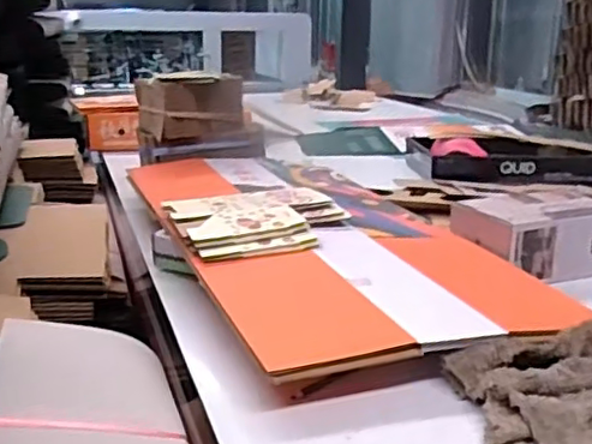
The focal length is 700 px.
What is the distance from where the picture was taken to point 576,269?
1061mm

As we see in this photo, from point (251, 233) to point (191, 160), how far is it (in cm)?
49.0

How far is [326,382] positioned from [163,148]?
861mm

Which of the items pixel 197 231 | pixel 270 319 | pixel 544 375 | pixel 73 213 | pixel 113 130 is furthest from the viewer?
pixel 113 130

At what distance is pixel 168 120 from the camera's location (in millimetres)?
1402

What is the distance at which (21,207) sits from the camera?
1.379 meters

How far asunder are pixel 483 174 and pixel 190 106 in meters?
0.682

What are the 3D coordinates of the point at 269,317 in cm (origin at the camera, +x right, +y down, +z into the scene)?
(-2.9, 10.2, 74.8)

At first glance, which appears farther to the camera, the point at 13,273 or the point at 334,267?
the point at 13,273

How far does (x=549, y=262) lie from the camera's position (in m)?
1.043

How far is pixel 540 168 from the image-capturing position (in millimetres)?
1663

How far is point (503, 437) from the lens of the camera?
0.619 metres

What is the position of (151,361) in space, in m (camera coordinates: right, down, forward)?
(-0.163, 0.158, 0.784)

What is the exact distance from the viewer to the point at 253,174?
133.7 cm

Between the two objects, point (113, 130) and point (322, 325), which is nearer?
point (322, 325)

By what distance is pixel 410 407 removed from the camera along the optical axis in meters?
0.678

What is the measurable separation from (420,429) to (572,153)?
4.068ft

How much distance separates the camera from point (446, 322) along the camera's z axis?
2.444 ft

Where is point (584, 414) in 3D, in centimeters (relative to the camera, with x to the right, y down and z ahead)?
(25.7, 17.3, 65.0)

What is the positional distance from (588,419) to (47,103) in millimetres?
2140

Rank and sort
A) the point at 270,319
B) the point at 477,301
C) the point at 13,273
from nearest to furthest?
the point at 270,319
the point at 477,301
the point at 13,273

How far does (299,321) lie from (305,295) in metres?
0.060

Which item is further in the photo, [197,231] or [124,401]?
[197,231]
